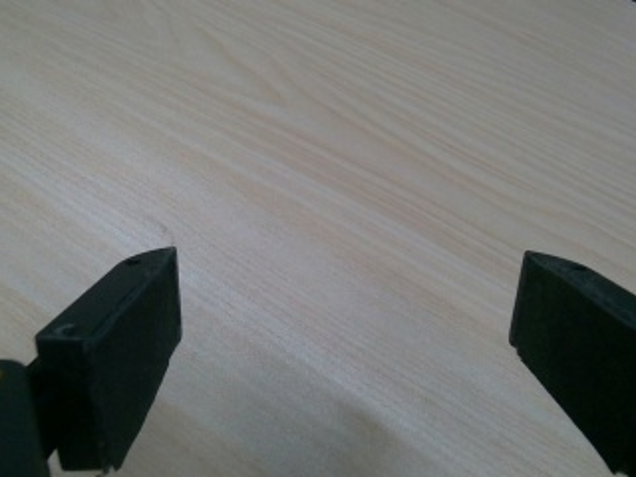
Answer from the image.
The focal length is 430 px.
1. How far does the spot at pixel <58, 426> lie from the point of view of this shot?
about 6.1 cm
2. Who's farther from the camera here, the spot at pixel <521, 368> or the spot at pixel <547, 295>?
the spot at pixel <521, 368>
3. Find out if the spot at pixel <110, 245> is farther than 30 cm from the camera
Yes or no?
no
4. How far from the spot at pixel <171, 34> is the spot at pixel <2, 159>?
about 10.4 cm
5. Find the distance between the spot at pixel <547, 295> and the spot at pixel <110, 245>.
about 12.7 cm
6. How far does the spot at pixel <521, 368> sit from the spot at pixel <265, 48>?
about 18.8 cm
